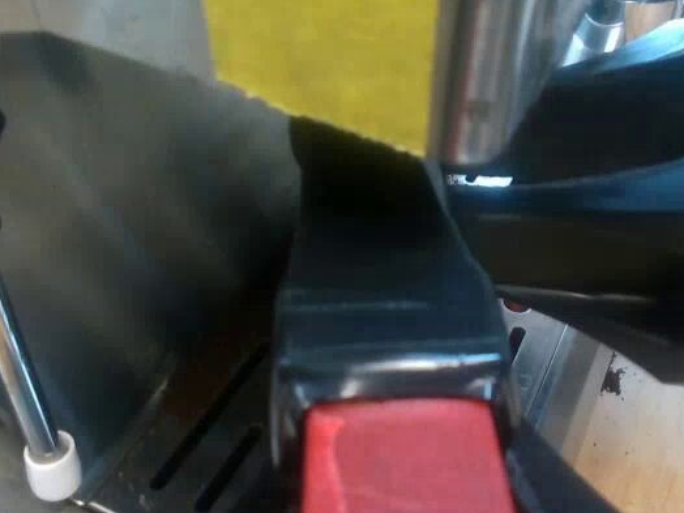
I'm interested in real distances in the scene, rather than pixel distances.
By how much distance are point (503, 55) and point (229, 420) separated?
20.2 centimetres

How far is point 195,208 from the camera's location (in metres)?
0.249

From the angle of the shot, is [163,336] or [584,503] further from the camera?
[163,336]

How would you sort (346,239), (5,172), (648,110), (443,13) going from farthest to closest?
(648,110) → (5,172) → (346,239) → (443,13)

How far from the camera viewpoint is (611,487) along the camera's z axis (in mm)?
306

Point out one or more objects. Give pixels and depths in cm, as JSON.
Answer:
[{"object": "slotted drip tray", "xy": [184, 465], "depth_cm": 24.4}, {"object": "brushed-steel espresso machine", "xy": [132, 217], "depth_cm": 21.9}]

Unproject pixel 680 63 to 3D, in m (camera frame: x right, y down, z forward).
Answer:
(0.088, -0.050, 0.208)

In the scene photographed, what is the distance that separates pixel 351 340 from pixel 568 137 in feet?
0.538

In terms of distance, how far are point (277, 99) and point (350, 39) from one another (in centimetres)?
1.2

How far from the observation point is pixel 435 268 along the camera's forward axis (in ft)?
0.298

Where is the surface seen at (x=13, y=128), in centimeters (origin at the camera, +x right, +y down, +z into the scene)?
(-6.8, -2.6, 16.9)

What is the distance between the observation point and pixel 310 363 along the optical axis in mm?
80

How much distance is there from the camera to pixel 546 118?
0.226 m

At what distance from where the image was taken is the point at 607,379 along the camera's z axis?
345mm

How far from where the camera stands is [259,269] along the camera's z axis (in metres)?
0.305

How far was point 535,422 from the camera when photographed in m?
0.261

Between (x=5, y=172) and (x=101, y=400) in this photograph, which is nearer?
(x=5, y=172)
